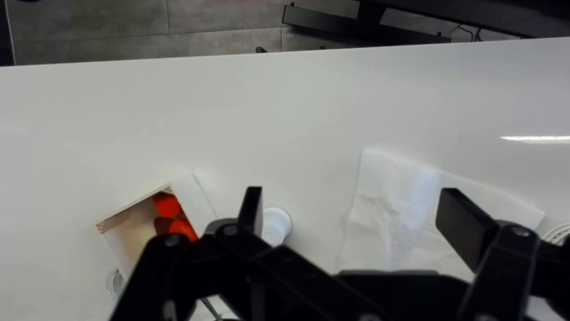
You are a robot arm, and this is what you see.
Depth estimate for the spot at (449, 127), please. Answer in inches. It's 16.0 in away.
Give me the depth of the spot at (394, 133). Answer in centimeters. It's about 41.8 cm away.
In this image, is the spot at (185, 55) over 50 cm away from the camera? Yes.
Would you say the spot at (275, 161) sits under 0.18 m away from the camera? No.
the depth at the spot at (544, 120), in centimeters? That's 39.0 cm.
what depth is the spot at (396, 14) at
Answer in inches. Around 45.6 in.
